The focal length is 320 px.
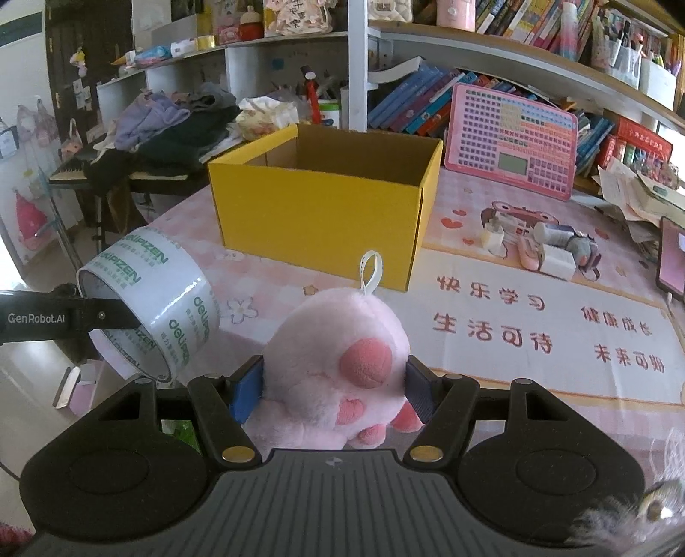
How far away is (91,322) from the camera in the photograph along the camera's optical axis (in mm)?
133

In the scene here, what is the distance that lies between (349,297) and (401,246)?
186mm

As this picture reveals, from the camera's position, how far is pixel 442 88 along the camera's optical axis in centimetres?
62.9

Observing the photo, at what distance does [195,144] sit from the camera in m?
0.618

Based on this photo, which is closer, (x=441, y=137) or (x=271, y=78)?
(x=441, y=137)

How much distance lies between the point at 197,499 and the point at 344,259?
0.300 m

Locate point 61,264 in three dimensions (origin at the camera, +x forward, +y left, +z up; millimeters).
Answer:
(1640, 1861, 152)

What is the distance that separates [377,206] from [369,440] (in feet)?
0.688

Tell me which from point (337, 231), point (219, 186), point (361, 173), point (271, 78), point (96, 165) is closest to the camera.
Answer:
point (337, 231)

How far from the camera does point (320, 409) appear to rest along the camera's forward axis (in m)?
0.112

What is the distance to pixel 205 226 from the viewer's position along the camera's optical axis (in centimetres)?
45.1

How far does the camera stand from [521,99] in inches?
21.28

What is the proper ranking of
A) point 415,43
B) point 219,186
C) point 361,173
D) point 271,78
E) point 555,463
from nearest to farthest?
point 555,463, point 219,186, point 361,173, point 415,43, point 271,78

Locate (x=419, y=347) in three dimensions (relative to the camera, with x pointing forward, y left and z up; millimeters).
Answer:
(279, -80, -55)

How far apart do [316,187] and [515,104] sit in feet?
1.941

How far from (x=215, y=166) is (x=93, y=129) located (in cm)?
190.9

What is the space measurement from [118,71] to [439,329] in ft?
5.509

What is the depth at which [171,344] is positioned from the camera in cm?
14.2

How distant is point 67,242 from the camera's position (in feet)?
2.698

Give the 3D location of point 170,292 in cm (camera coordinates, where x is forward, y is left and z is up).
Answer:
(14.0, 7.6, -0.3)

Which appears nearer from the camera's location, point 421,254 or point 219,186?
point 219,186

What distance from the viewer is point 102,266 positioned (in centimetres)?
12.6

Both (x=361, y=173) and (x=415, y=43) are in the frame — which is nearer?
(x=361, y=173)
